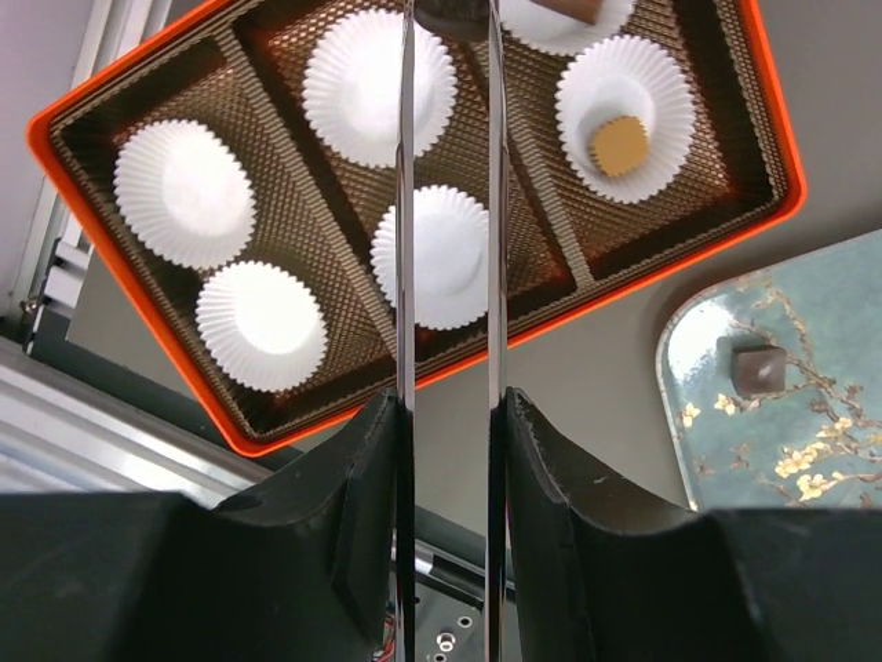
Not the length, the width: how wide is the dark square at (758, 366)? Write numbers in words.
three centimetres
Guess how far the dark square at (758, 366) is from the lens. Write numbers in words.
thirty-one centimetres
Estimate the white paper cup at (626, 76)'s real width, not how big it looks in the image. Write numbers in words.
seven centimetres
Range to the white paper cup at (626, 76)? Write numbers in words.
twenty-six centimetres
